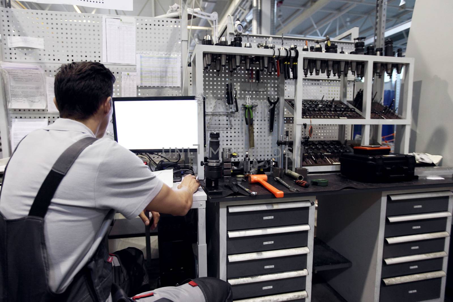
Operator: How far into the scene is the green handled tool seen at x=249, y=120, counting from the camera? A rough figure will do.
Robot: ~1.96 metres
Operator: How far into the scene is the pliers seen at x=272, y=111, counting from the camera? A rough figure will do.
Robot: ~2.01 metres
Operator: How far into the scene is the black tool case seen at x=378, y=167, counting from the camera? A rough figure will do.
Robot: ~1.63 metres
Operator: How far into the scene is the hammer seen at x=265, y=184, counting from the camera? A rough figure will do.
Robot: ~1.54 metres
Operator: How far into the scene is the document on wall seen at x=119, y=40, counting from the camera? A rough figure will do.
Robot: ~1.88 metres
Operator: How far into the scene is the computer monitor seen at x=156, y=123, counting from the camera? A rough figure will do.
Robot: ~1.77 metres
